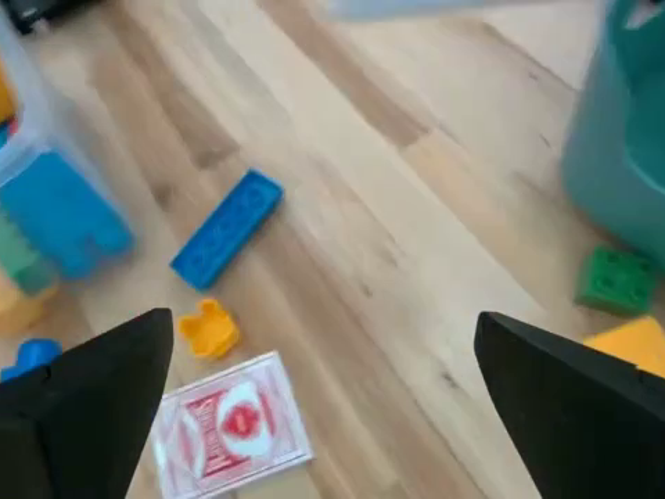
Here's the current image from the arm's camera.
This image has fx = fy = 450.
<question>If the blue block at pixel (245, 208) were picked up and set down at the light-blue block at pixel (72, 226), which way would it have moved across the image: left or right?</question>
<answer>left</answer>
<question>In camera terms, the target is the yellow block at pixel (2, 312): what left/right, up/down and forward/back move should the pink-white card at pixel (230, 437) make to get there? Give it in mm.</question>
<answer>168 left; 67 up; 50 forward</answer>
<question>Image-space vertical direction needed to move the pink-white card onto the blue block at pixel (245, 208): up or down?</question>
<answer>up</answer>
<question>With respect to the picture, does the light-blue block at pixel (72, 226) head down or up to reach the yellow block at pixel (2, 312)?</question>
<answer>down</answer>
